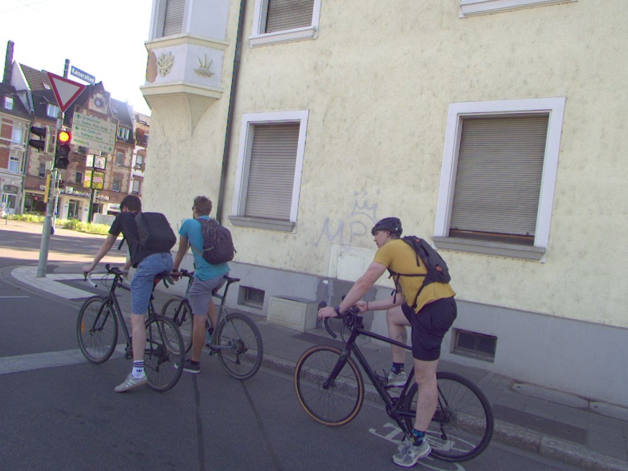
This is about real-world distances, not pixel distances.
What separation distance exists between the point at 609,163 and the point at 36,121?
6327 centimetres

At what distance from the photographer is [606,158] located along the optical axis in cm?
573

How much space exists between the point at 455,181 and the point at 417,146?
775 millimetres

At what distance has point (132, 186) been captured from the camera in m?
67.5

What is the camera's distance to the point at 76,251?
18.5 metres

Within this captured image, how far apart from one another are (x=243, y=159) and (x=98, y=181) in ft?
94.6

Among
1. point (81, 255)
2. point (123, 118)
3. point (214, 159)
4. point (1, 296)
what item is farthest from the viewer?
point (123, 118)

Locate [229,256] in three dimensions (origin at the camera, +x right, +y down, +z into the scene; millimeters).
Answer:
(-910, 221, 5000)

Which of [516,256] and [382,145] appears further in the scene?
[382,145]

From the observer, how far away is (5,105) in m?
53.3

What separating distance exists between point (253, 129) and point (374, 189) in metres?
2.96

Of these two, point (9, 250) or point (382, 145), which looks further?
point (9, 250)

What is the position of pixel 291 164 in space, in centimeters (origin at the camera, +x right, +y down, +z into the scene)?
(-41, -125, 851)

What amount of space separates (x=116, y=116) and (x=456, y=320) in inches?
2827

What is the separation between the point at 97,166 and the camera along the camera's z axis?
1330 inches

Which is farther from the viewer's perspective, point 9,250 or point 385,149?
point 9,250

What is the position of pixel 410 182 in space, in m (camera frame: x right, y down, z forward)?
(1.47, -0.79, 7.08)

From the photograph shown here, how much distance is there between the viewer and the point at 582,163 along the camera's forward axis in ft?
19.2

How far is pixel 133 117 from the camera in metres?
68.6

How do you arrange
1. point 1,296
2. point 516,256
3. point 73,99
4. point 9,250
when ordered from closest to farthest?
point 516,256, point 1,296, point 73,99, point 9,250

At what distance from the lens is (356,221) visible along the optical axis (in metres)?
7.54

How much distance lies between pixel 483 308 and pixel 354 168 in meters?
2.92

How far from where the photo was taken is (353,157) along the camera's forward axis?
25.0 feet
